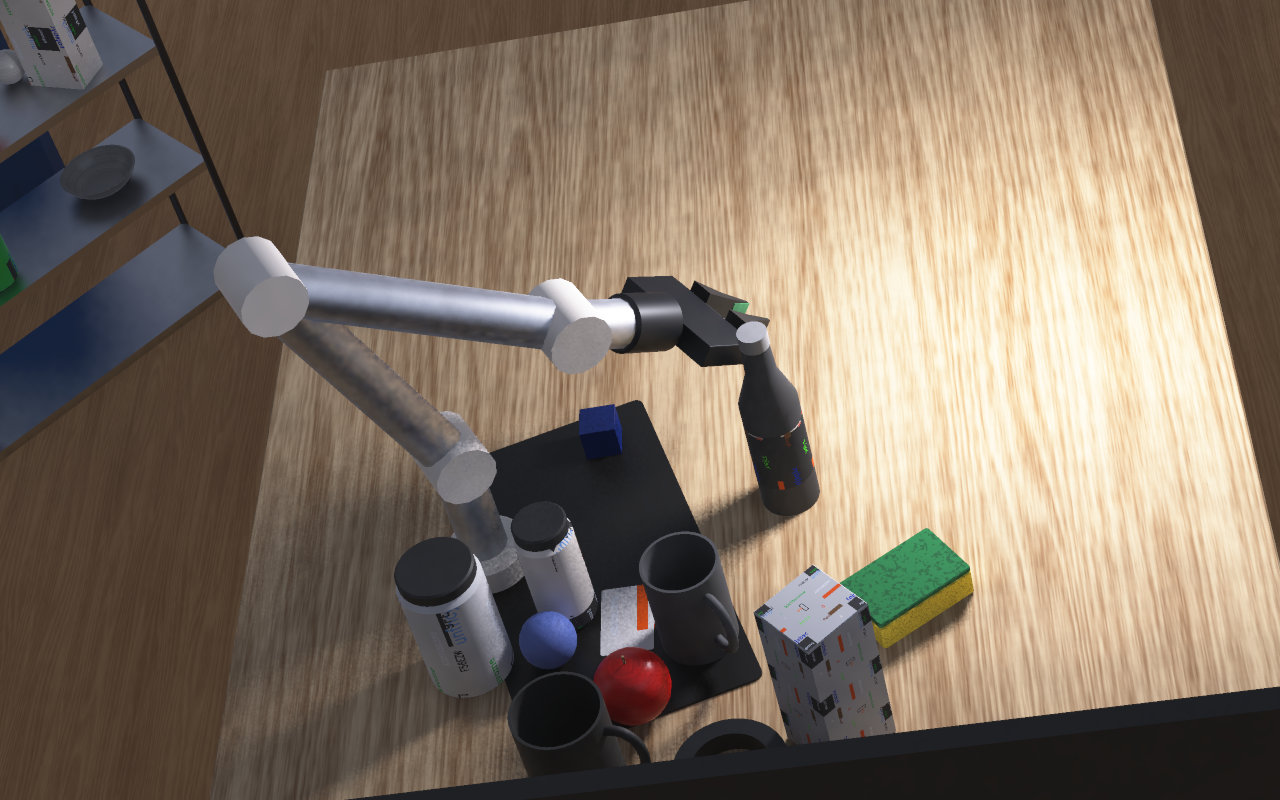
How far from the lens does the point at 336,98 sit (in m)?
3.25

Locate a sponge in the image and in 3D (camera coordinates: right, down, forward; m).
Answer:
(910, 585), at (0.259, 0.178, 2.426)

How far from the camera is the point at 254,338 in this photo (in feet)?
13.49

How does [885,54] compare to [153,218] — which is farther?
[153,218]

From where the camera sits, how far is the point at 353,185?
311.6 centimetres

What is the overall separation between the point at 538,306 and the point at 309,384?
0.58 m

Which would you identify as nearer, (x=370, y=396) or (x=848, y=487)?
(x=370, y=396)

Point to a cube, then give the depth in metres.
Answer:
(600, 431), 2.659 metres

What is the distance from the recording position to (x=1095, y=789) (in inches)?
73.53

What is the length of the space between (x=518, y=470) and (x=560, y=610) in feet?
0.82

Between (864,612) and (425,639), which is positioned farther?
(425,639)

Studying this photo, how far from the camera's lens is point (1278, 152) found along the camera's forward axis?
3.92m

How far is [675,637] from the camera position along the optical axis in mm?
2433

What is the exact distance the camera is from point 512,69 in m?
3.22

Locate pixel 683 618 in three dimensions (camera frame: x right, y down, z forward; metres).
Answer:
(0.041, 0.208, 2.408)

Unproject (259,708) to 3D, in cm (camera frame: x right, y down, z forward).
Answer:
(-38.1, 30.9, 253.8)

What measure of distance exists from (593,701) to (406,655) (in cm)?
27.6

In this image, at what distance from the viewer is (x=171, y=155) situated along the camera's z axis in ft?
13.42

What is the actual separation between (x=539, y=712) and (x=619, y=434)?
41.6 cm
